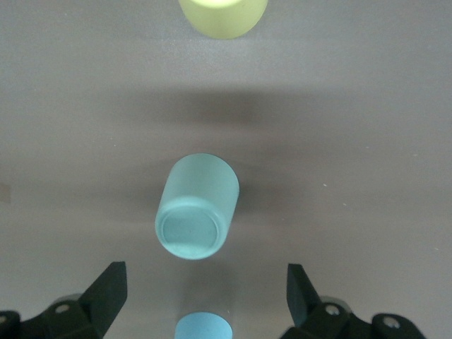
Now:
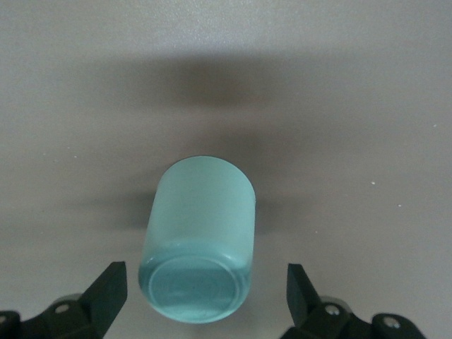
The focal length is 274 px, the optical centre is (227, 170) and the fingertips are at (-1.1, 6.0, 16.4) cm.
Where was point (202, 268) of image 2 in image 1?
[197, 218]
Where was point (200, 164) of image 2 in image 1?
[202, 159]
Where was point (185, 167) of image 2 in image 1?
[191, 159]
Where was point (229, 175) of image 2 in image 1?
[221, 168]
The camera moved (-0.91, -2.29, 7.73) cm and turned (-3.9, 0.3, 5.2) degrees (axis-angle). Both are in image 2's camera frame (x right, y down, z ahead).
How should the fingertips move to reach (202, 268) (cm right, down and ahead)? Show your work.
Match in image 1: (197, 218)
Lens distortion: small
Without the rotation = (197, 218) rotated by (3.9, -0.3, -5.2) degrees = (199, 202)
Parallax in y = 202 − 268 = -66 px
Pixels from centre = 202 − 170 = 32 px
Depth = (focal length × move down − pixels from centre × move ahead) ÷ parallax = (274 × (-2.29) − 32 × 7.73) ÷ (-66) = (-627.46 − 247.36) ÷ (-66) = -874.82 ÷ (-66) = 13.3 cm
Right of the camera = (x − centre x) × depth ÷ focal length = (202 − 227) × 13.3 ÷ 274 = -1.2 cm
Down from the camera = (y − centre y) × depth ÷ focal length = (268 − 170) × 13.3 ÷ 274 = 4.8 cm
Offset = (right, down, depth) − fingertips = (-1.2, 4.8, 13.3) − (-1.1, 6.0, 16.4) = (-0.1, -1.2, -3.1) cm
Would the fingertips close on that exact spot? maybe
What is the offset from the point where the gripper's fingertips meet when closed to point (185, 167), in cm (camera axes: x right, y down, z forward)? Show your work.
Match in image 1: (191, 159)
Lens distortion: small
Without the rotation = (191, 159) rotated by (3.9, -0.3, -5.2) degrees = (188, 144)
Parallax in y = 144 − 167 = -23 px
Pixels from centre = 144 − 170 = -26 px
Depth = (focal length × move down − pixels from centre × move ahead) ÷ parallax = (274 × (-2.29) − (-26) × 7.73) ÷ (-23) = (-627.46 − (-200.98)) ÷ (-23) = -426.48 ÷ (-23) = 18.5 cm
Right of the camera = (x − centre x) × depth ÷ focal length = (185 − 227) × 18.5 ÷ 274 = -2.8 cm
Down from the camera = (y − centre y) × depth ÷ focal length = (167 − 170) × 18.5 ÷ 274 = -0.2 cm
Offset = (right, down, depth) − fingertips = (-2.8, -0.2, 18.5) − (-1.1, 6.0, 16.4) = (-1.7, -6.2, 2.1) cm
Would the fingertips close on that exact spot? no
